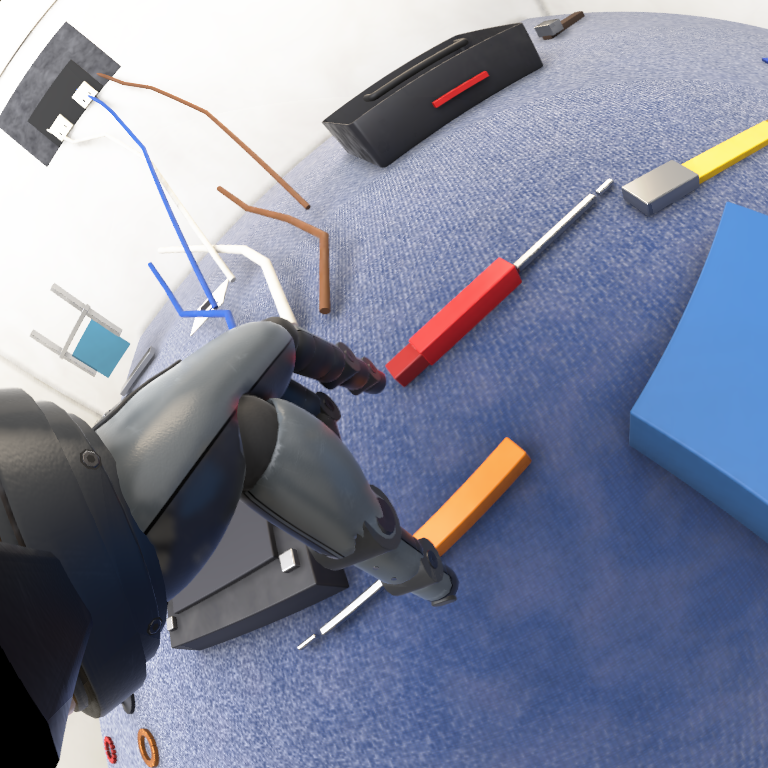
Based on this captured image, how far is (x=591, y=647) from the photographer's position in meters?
0.170

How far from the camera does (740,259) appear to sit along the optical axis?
0.162 m

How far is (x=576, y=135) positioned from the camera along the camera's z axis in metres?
0.412

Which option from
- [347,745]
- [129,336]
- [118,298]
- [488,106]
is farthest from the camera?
[129,336]

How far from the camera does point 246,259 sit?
93.8 centimetres

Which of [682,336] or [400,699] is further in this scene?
[400,699]

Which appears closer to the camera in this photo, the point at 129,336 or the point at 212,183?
the point at 212,183

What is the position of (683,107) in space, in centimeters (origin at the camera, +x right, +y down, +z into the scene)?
(45.8, -42.3, 30.9)

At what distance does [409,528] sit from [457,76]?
0.854 metres

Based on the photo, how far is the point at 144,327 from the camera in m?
1.492

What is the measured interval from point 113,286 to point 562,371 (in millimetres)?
1762

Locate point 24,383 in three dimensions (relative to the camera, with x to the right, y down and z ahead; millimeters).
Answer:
(-1903, -3, 1277)

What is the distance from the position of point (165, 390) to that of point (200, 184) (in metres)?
1.541

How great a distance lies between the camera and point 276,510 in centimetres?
8.5

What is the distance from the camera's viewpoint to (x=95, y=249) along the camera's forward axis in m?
1.163

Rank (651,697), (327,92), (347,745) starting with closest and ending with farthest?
(651,697), (347,745), (327,92)

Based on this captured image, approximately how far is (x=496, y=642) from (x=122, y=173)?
5.624 ft

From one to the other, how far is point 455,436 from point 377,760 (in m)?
0.302

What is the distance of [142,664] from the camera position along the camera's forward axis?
3.7 cm

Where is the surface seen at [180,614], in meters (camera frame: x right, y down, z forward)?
(-0.251, 0.284, 0.342)

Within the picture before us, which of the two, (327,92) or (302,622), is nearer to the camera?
(302,622)

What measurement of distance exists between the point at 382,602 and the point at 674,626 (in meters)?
0.228

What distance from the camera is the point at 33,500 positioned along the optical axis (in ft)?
0.098
